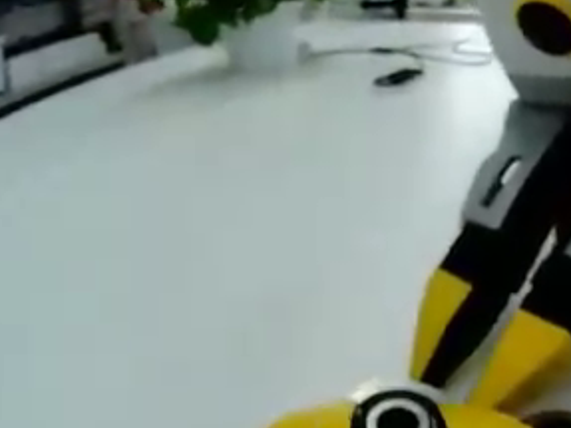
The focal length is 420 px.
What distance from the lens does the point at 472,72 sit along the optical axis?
2.095 ft

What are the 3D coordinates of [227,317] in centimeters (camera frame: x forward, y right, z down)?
(20.0, -2.9, 4.9)

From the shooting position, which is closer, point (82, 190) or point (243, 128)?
point (82, 190)

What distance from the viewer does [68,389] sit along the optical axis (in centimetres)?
16.7

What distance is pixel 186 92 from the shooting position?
2.208 ft

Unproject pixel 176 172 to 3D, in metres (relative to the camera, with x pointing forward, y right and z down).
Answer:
(0.369, -0.099, -0.036)

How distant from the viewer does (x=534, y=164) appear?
5.48 inches

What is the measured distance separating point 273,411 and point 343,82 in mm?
543

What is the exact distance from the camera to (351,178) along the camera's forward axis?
31.8 cm

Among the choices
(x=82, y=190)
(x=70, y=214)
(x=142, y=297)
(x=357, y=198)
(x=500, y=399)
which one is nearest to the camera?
(x=500, y=399)

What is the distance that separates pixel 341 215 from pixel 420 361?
0.141 meters

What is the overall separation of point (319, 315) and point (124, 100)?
0.645m

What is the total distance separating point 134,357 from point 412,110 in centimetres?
39.5

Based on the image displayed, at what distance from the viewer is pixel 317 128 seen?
428mm

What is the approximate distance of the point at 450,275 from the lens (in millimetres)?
146

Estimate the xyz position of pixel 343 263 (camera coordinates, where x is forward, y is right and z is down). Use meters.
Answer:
(0.226, 0.031, 0.027)

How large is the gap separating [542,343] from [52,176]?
45.8 cm

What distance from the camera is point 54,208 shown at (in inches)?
13.34

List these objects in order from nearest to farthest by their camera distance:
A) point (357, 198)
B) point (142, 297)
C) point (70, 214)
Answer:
point (142, 297) → point (357, 198) → point (70, 214)

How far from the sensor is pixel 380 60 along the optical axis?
75.9cm

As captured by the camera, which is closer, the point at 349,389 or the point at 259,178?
the point at 349,389

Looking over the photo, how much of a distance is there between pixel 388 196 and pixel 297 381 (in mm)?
163
